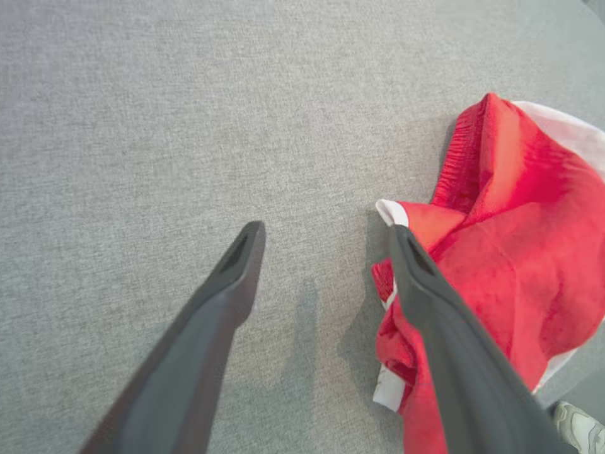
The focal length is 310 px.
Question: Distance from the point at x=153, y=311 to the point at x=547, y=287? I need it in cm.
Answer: About 19 cm apart.

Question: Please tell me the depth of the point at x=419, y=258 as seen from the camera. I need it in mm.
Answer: Roughly 87 mm.

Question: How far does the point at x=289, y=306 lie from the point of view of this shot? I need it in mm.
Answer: The point at x=289, y=306 sits about 172 mm away.

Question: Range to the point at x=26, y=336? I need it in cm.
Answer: 14 cm or so.

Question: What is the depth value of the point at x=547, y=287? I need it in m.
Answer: The point at x=547, y=287 sits about 0.14 m away.

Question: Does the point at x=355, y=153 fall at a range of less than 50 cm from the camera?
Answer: Yes.

